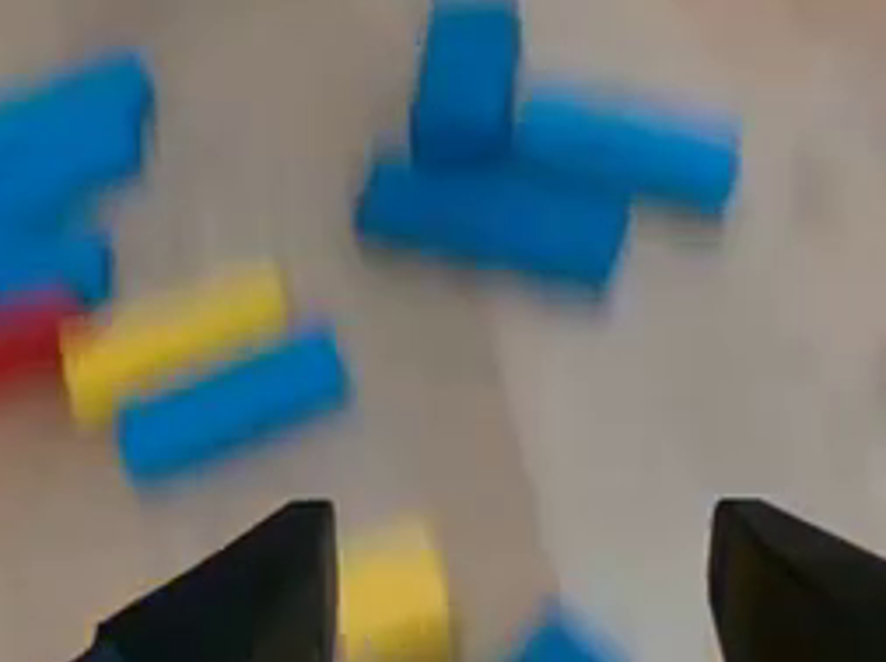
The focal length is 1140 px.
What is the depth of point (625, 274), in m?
0.374
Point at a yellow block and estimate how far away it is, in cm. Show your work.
Pixel: (215, 320)
Opposite edges: (68, 383), (285, 296)
Size in pixels = √((285 − 68)² + (383 − 296)²) = 234 px
Actual size ≈ 7.6 cm
Depth = focal length × actual size / size in pixels = 1140 × 7.6 / 234 = 37.0 cm
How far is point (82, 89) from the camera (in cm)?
42.4
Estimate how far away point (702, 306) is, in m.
0.365
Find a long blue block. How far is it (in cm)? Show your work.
Pixel: (495, 218)
Opposite edges: (365, 188), (621, 246)
Size in pixels = √((621 − 365)² + (246 − 188)²) = 262 px
Actual size ≈ 8.8 cm
Depth = focal length × actual size / size in pixels = 1140 × 8.8 / 262 = 38.3 cm
